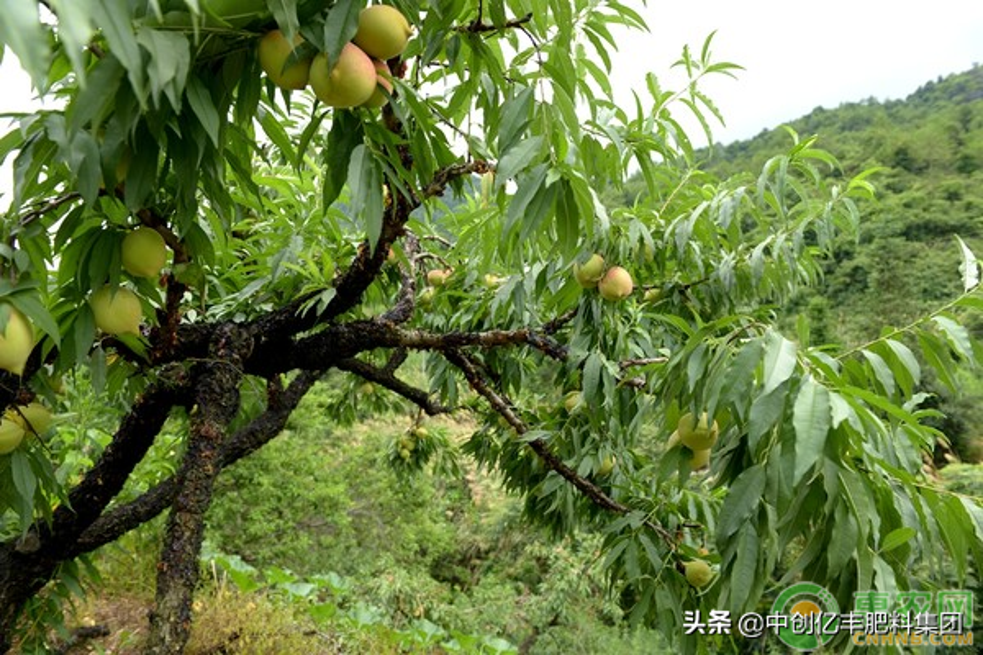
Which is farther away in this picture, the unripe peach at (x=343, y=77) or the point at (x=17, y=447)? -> the point at (x=17, y=447)
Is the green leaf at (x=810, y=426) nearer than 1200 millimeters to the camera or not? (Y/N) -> Y
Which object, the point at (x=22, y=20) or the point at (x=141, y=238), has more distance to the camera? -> the point at (x=141, y=238)
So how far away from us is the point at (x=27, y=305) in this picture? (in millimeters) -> 954 millimeters
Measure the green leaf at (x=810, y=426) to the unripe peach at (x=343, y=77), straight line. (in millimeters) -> 654 millimeters
